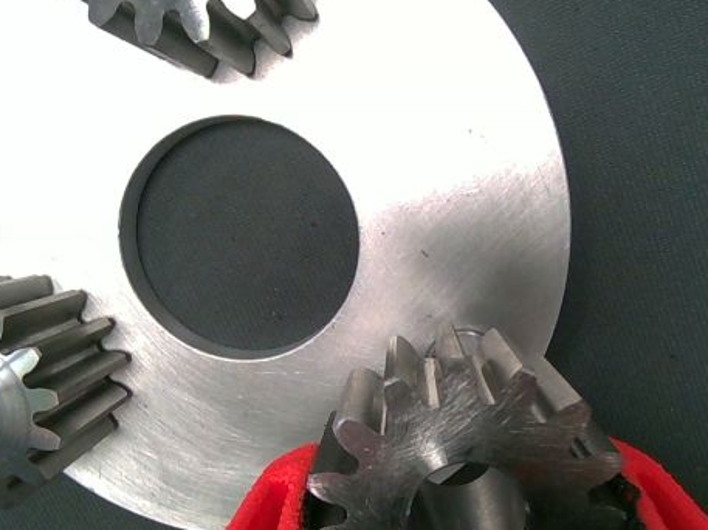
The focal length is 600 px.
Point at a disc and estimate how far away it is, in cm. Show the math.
Location: (409, 82)
Opposite edges: (55, 277), (506, 26)
Span in pixels = √((506 - 55)² + (277 - 26)²) = 516 px
Real span ≈ 10.5 cm
Distance from the camera = focal length × real span / span in pixels = 600 × 10.5 / 516 = 12.2 cm
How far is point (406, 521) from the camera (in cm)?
7.5
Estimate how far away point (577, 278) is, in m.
0.13
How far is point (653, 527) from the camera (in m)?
0.07
